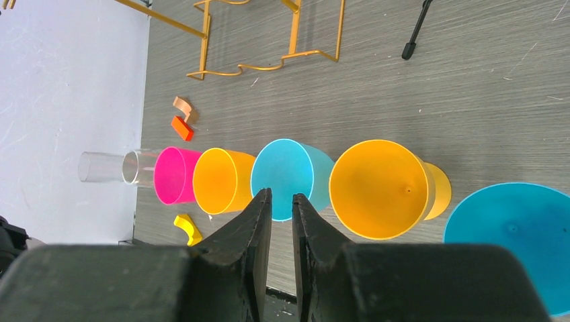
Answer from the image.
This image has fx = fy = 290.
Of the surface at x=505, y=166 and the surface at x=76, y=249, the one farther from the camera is the surface at x=505, y=166.
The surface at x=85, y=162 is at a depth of 50 centimeters.
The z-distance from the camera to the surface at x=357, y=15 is 44 centimeters.
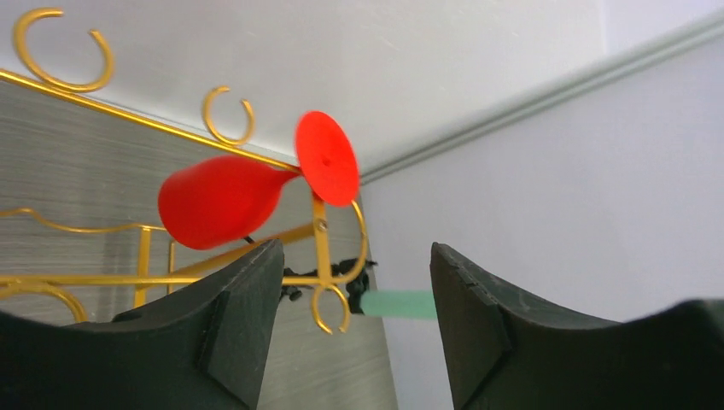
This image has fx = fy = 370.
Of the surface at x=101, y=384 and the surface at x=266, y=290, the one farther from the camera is the surface at x=266, y=290.
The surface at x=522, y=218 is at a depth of 75 centimeters.
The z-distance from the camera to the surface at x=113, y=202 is 47 centimeters.
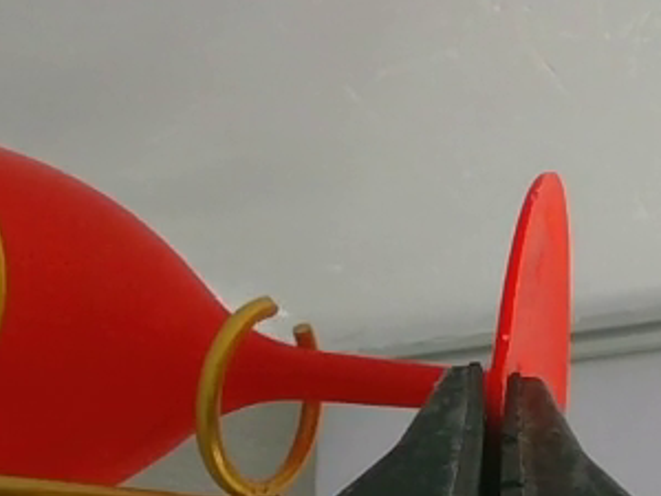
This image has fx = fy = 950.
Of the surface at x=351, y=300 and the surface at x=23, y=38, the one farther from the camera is the surface at x=351, y=300.
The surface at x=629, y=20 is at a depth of 39 centimeters.
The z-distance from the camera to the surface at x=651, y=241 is 60 centimeters.
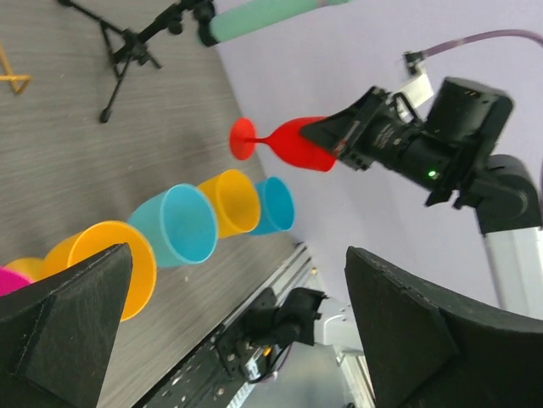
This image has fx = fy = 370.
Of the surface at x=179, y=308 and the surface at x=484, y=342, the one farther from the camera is the surface at x=179, y=308.
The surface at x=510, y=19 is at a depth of 64 centimeters.
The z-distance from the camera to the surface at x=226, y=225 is 45 centimeters.
